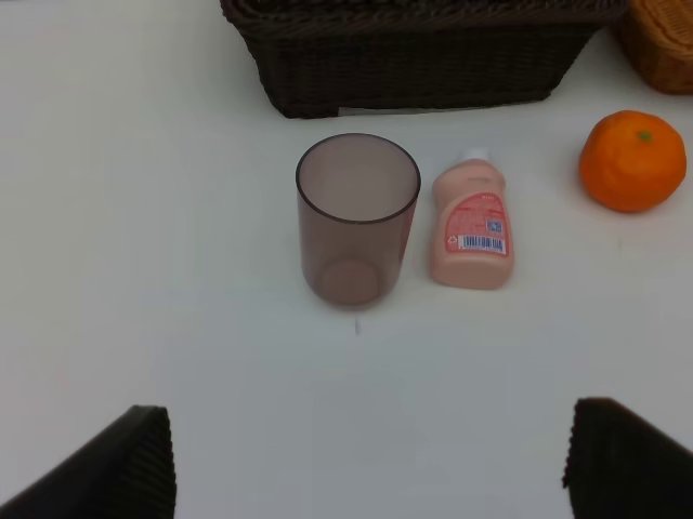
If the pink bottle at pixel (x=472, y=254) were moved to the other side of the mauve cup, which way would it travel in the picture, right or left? Left
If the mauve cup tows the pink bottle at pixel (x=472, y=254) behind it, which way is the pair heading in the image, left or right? Left
